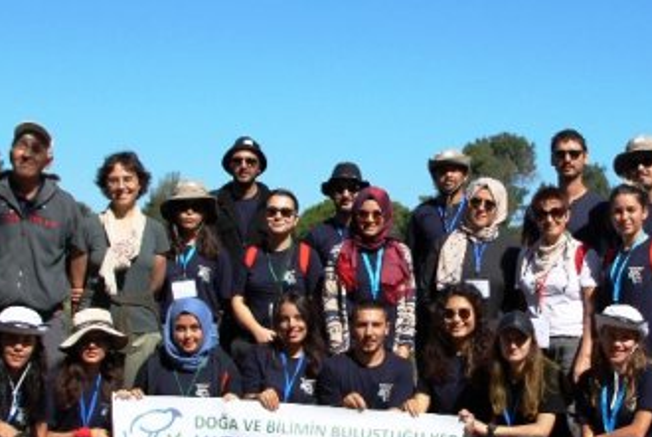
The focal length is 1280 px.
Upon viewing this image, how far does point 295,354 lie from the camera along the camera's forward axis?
24.9 ft

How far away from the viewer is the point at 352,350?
7.54 metres

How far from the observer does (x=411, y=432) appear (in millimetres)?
7213

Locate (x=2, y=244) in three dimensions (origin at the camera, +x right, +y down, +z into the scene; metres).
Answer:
(-1.93, 0.16, 7.78)

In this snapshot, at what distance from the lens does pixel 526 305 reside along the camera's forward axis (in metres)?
7.74

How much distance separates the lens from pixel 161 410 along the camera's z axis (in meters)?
7.27

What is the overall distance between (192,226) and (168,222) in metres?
0.27

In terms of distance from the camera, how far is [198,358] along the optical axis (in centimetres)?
745

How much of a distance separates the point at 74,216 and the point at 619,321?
3.39m

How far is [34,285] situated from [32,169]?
0.70m

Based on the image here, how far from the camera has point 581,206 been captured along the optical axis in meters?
8.26

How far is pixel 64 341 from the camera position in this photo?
7496 mm

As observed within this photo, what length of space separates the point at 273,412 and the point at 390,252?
1.27 meters

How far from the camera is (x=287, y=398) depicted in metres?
7.54

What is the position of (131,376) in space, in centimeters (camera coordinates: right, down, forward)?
(-122, 100, 810)

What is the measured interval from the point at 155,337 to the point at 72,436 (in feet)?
3.82

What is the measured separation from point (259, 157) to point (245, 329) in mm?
1430

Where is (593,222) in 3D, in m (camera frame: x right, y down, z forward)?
(1.72, 0.02, 8.15)
